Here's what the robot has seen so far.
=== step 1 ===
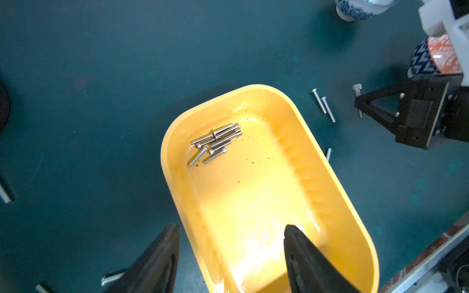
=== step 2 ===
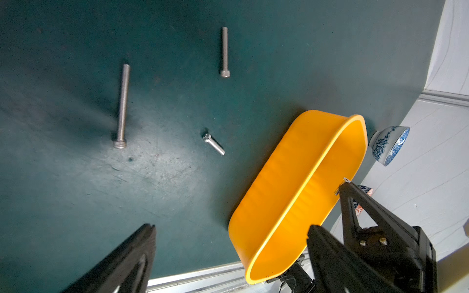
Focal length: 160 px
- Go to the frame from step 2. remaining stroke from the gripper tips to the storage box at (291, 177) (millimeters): 87
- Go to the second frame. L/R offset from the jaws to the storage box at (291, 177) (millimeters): right by 67
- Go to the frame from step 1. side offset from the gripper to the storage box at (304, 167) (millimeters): right by 92
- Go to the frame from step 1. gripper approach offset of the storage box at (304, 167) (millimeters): 111
